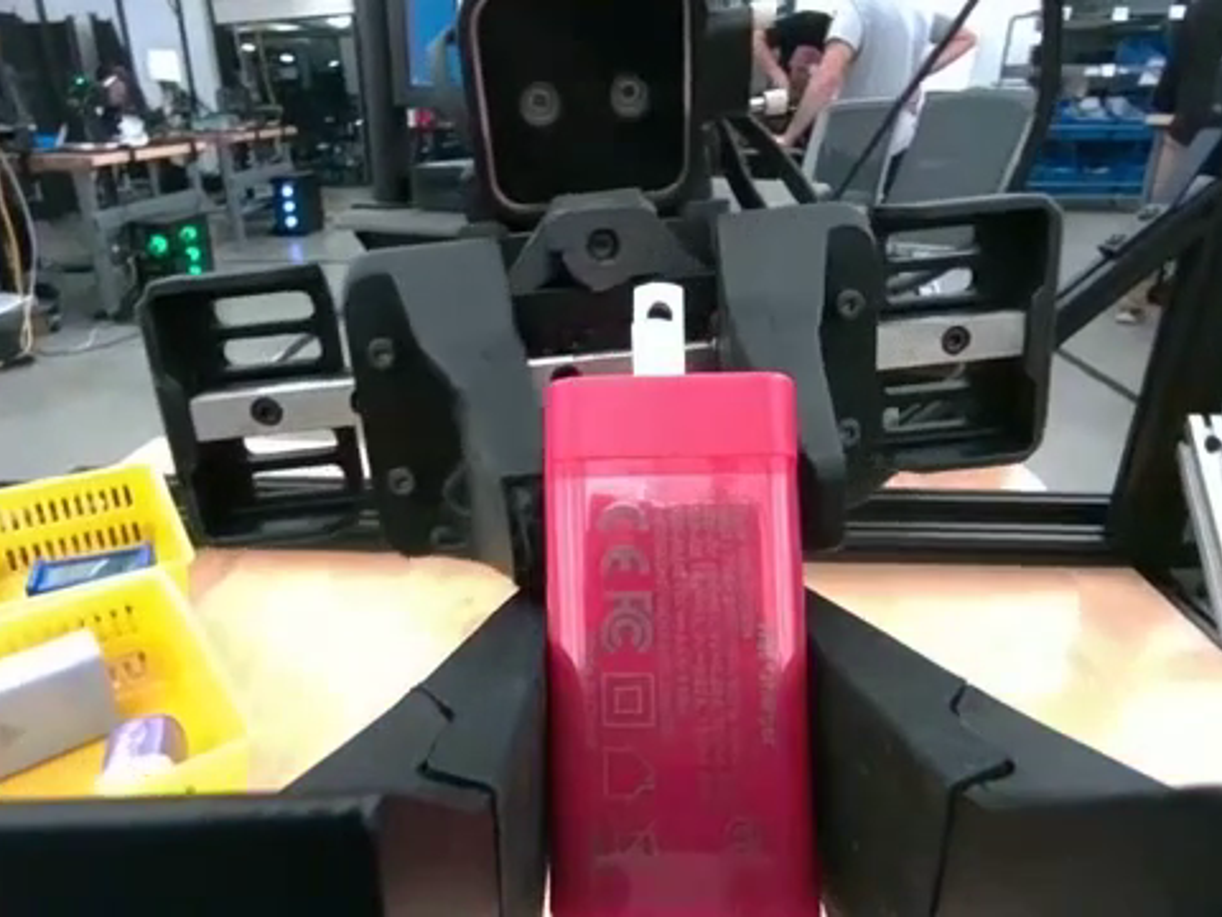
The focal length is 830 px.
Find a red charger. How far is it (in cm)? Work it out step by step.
Location: (683, 841)
Opposite edges: (550, 603), (799, 600)
Size in the image = sqrt((799 - 550)^2 + (603 - 600)^2) = 249 px
Physical size: about 2.6 cm
Distance = focal length * physical size / size in the image = 830 * 2.6 / 249 = 8.7 cm
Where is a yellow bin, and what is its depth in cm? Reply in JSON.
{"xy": [100, 510], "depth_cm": 52.3}
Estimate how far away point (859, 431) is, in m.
0.15
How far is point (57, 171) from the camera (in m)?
4.15
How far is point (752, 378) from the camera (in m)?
0.09
